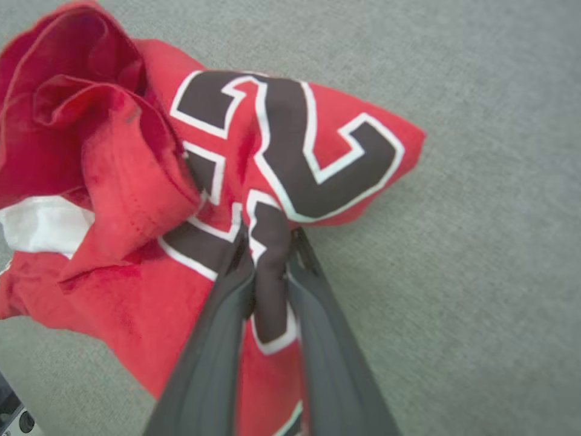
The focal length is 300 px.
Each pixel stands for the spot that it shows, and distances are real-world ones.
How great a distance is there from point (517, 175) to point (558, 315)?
0.224 ft

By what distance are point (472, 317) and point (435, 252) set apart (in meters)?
0.033

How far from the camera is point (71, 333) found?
0.164 m

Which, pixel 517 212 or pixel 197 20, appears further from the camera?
pixel 197 20

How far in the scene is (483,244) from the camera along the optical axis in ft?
0.484

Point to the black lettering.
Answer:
[299,151]

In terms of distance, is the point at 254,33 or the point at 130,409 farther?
the point at 254,33

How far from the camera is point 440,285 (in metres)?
0.145

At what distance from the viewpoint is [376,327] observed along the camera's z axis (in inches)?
5.64

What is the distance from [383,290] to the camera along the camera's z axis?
146mm

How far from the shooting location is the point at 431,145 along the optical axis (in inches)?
6.32

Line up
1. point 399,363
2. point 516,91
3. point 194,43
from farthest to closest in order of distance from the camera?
1. point 194,43
2. point 516,91
3. point 399,363

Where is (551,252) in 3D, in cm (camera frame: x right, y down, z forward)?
(12.3, 1.7, 14.5)

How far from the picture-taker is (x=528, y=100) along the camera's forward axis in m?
0.165

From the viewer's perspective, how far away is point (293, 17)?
7.41 inches

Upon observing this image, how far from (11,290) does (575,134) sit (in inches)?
12.97

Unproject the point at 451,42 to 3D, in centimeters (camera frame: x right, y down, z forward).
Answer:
(9.5, -10.4, 17.8)

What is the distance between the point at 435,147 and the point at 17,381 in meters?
0.291
